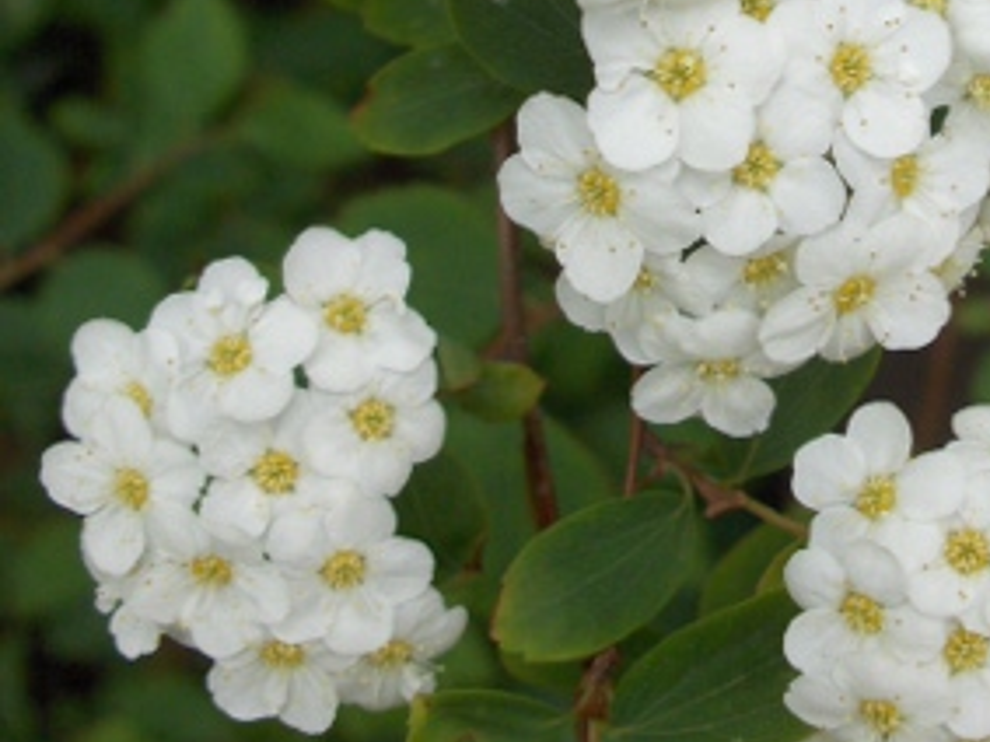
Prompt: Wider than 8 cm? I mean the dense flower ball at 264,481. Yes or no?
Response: no

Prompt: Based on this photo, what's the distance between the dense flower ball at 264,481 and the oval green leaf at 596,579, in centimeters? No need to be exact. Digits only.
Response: 3

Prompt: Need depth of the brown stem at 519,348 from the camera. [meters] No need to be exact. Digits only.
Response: 0.28

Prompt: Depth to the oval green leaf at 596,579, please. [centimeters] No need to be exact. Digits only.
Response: 26

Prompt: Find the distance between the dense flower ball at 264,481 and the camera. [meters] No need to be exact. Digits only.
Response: 0.25

